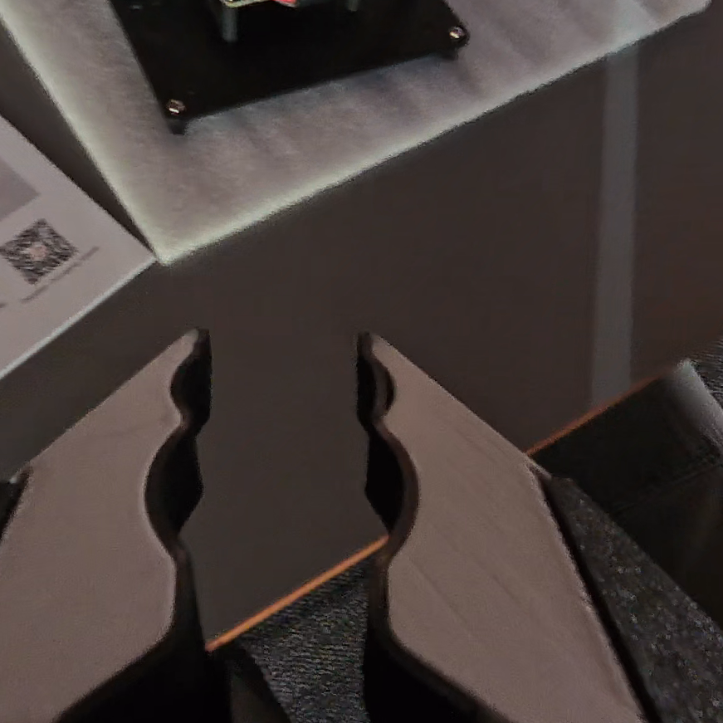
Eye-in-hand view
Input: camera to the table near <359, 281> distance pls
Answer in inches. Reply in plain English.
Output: Along the camera's viewing axis, the table near <359, 281> is 9.5 in out.
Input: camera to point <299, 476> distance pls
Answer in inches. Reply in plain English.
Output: Along the camera's viewing axis, point <299, 476> is 8.1 in out.
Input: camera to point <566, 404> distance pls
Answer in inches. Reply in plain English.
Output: Along the camera's viewing axis, point <566, 404> is 9.2 in out.
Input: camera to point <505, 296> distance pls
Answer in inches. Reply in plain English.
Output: Along the camera's viewing axis, point <505, 296> is 9.8 in out.
